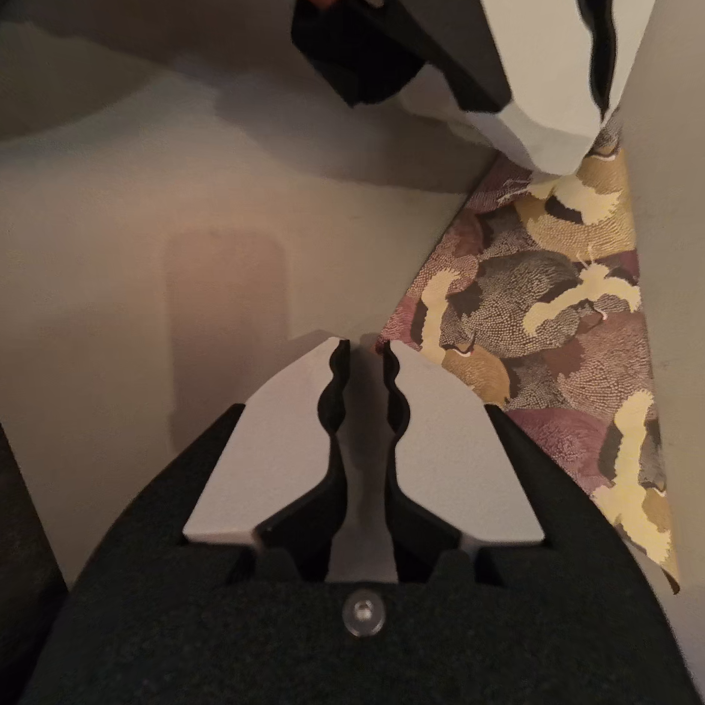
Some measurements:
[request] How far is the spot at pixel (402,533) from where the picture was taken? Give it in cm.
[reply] Close to 7.1 centimeters.
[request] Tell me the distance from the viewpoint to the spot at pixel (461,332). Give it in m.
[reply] Estimated at 0.137 meters.
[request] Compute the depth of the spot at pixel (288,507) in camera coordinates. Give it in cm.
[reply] Its depth is about 6.6 centimeters.
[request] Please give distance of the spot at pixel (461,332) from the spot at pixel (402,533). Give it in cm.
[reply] approx 8.7 centimeters
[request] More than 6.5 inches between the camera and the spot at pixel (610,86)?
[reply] No
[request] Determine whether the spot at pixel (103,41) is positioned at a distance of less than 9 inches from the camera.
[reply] Yes
